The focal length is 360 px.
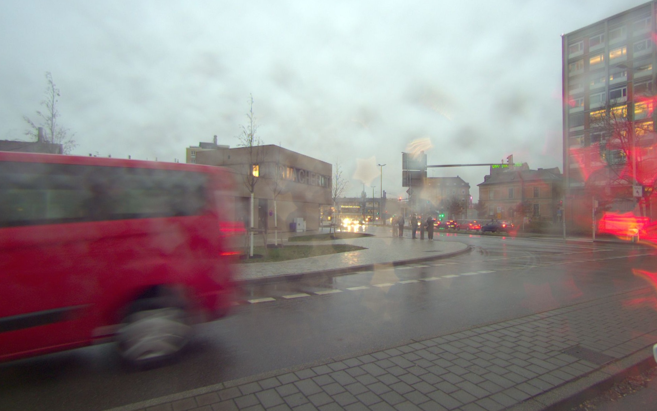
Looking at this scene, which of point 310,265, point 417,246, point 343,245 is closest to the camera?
point 310,265

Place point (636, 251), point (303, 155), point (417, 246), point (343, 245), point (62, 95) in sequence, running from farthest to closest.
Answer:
point (303, 155)
point (636, 251)
point (343, 245)
point (417, 246)
point (62, 95)

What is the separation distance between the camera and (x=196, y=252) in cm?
364

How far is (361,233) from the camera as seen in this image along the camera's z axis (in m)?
27.2

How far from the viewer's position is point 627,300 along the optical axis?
23.9m

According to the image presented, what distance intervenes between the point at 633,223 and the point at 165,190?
3040 centimetres

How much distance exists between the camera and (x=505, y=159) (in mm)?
28184

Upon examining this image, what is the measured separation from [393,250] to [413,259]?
2288mm

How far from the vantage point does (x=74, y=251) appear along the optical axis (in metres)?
3.05

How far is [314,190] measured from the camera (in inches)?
1533

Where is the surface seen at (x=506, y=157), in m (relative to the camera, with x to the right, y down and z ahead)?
(14.17, -3.69, 28.44)

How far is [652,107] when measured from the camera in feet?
34.0

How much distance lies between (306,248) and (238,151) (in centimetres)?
1901

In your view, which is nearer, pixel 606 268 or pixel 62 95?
pixel 62 95

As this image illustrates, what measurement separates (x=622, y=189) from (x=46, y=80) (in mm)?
32951

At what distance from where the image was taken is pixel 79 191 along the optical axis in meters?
3.09

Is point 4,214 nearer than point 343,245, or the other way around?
point 4,214

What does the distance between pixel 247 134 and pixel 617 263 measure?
26.3 meters

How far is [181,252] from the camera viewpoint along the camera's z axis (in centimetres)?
357

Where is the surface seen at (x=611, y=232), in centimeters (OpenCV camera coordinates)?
(1968, 179, 2482)

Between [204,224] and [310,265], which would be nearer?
[204,224]

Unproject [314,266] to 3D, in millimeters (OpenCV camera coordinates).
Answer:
(-388, 1589, 9683)

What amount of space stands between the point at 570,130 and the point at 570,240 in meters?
58.2
